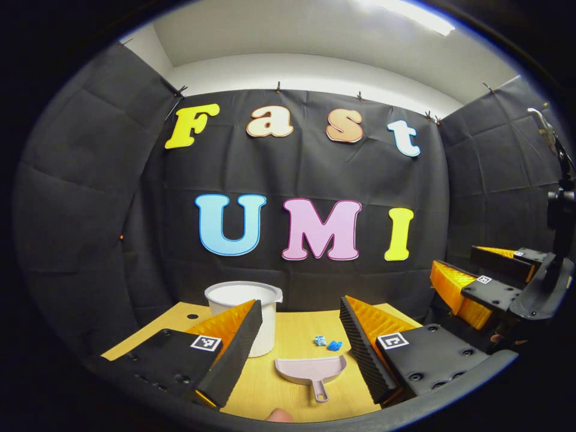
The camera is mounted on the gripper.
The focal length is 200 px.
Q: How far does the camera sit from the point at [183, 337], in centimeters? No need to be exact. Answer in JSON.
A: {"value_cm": 6}
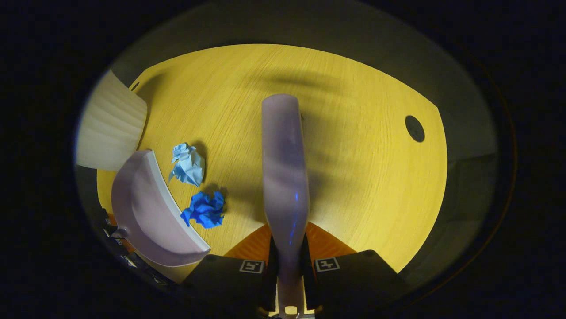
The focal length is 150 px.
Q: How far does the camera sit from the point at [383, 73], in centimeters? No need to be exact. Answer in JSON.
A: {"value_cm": 19}
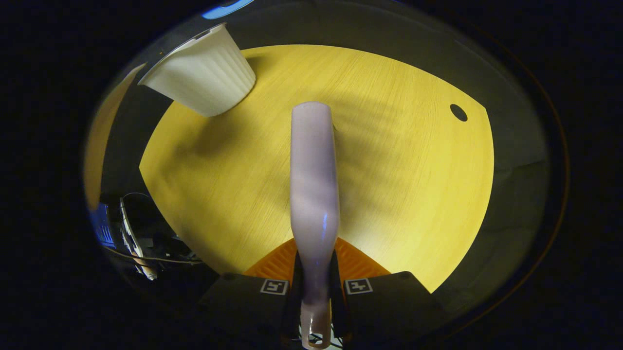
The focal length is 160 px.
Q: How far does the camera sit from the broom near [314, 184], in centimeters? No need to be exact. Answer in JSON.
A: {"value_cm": 10}
